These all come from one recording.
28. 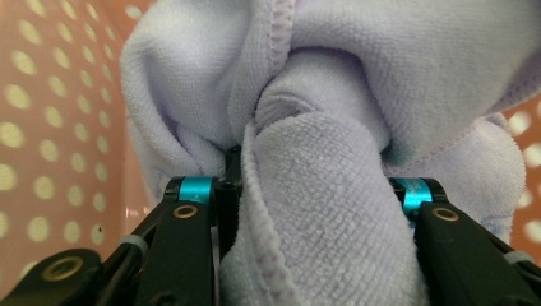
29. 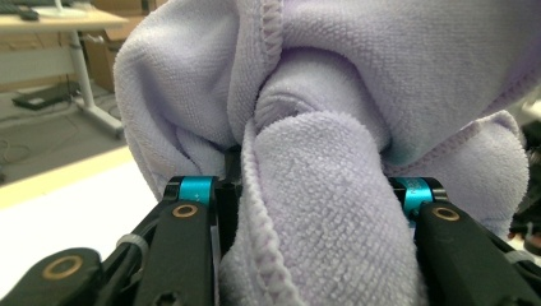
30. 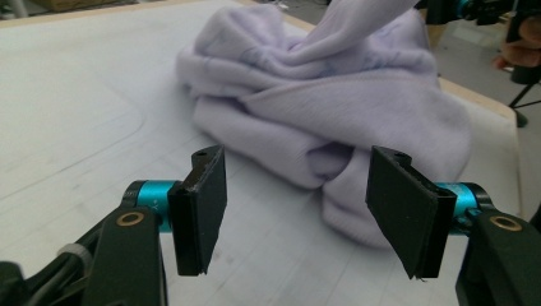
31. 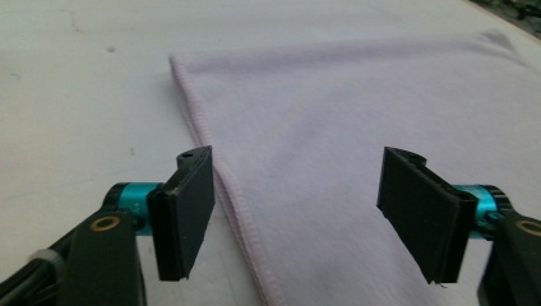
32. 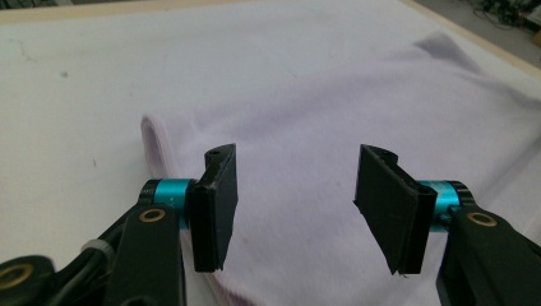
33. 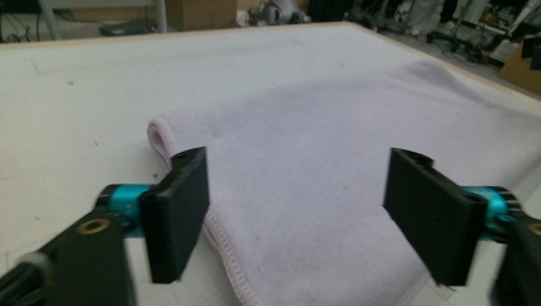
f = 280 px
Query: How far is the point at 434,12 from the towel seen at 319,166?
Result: 417.1 cm.
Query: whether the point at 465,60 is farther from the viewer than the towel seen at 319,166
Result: Yes.
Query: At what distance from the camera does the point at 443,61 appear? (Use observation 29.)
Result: 8.8 cm.
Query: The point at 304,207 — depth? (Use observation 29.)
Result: 6.0 cm.
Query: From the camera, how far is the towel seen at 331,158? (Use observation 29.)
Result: 6.6 cm.
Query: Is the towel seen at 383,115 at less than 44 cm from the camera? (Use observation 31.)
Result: Yes.
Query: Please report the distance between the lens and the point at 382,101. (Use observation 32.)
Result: 27.5 cm.
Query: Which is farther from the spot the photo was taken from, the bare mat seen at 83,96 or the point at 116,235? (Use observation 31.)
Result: The bare mat seen at 83,96.
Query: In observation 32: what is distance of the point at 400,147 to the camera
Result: 23.5 cm.
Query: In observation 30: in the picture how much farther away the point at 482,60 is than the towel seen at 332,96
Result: 260.3 cm.
